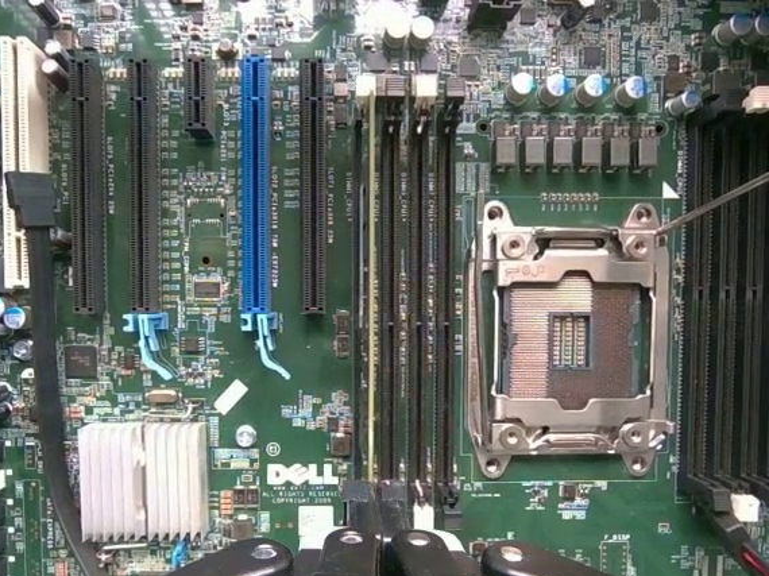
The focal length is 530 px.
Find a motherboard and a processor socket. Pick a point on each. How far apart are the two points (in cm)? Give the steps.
Motherboard: at (356, 248), depth ≈ 20.0 cm
Processor socket: at (570, 304), depth ≈ 20.0 cm
Gap across the image ≈ 8.3 cm
Depth gap = 20.0 - 20.0 = 0.0 cm
Straight-line distance = sqrt(gap across the image^2 + depth gap^2) = sqrt(8.3^2 + 0.0^2) = 8.3 cm
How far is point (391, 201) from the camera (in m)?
0.200
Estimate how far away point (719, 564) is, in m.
0.209
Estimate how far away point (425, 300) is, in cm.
20.1
